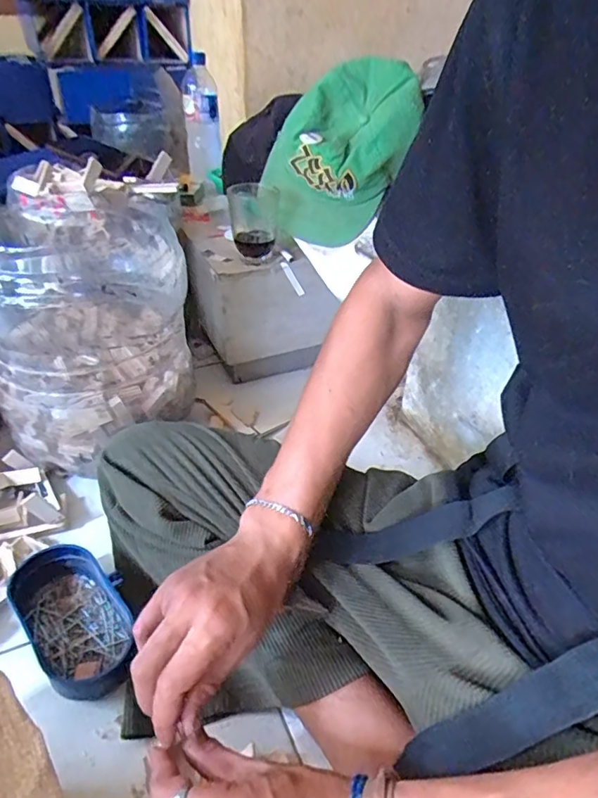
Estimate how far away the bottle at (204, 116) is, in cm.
105.2
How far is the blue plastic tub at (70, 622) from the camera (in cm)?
51.0
